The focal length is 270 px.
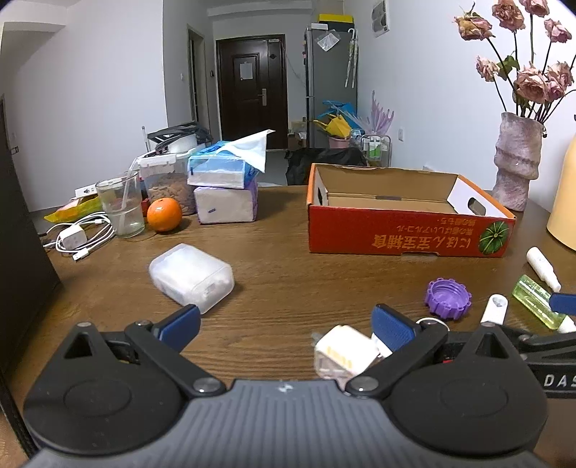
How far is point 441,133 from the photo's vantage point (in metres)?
1.215

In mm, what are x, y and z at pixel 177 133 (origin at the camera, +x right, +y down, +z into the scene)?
(-202, -199, 442)

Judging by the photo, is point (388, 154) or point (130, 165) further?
point (130, 165)

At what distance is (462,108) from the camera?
0.977 meters

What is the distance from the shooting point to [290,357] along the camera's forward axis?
0.226m

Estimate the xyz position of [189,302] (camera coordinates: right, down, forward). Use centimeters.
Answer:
(-10.0, 6.3, 26.0)

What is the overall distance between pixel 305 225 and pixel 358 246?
117 millimetres

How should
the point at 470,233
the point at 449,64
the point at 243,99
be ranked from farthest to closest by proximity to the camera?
the point at 243,99
the point at 449,64
the point at 470,233

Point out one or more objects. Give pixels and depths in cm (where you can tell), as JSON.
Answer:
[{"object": "white-and-yellow cube", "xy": [342, 357], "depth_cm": 17.8}, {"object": "translucent white case", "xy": [191, 276], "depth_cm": 27.4}, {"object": "purple cap", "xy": [449, 297], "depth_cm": 24.9}, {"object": "open red cardboard box", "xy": [406, 230], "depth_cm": 33.3}, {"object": "white charger cable", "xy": [76, 237]}, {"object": "glass", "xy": [120, 206]}]

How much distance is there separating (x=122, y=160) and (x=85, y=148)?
0.532 m

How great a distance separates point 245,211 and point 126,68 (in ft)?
8.872

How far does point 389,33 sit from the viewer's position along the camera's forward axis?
1.527 metres

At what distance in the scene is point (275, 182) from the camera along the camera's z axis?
9.744 ft

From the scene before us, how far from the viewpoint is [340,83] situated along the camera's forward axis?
2583mm

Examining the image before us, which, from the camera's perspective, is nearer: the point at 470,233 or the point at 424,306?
the point at 424,306

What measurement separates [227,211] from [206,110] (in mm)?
3786

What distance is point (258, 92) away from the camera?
4.077m

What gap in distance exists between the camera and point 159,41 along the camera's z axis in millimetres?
1852
